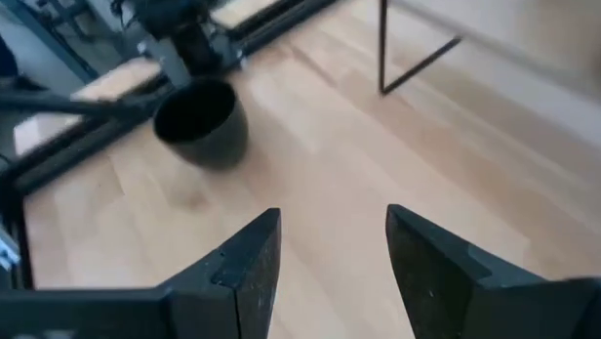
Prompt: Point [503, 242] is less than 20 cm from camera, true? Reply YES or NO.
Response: NO

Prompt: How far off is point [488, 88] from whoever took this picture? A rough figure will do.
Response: 41 cm

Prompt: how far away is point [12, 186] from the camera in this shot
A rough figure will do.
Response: 47 cm

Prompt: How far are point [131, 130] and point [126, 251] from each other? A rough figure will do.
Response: 21 cm

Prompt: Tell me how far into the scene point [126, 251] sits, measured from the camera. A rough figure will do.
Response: 39 cm

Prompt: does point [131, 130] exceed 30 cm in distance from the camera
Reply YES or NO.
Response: YES

